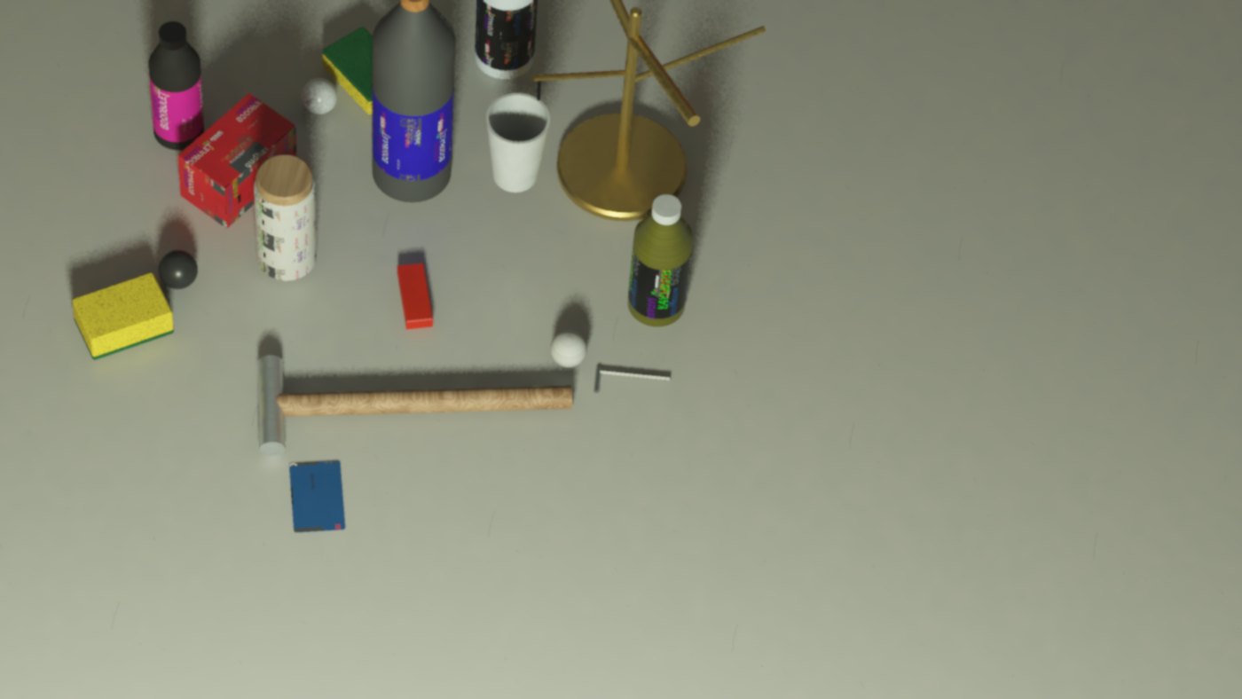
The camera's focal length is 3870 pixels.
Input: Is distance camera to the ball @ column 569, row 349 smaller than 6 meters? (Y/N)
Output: Y
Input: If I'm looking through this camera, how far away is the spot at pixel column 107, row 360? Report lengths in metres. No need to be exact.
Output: 4.1 meters
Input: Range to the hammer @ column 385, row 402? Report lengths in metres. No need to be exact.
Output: 4.1 meters
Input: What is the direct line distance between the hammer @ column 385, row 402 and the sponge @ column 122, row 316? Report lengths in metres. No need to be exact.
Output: 0.3 meters
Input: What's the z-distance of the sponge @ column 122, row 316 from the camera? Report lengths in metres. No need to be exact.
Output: 4.1 meters
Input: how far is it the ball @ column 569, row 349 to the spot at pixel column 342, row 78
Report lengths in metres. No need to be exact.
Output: 0.5 meters
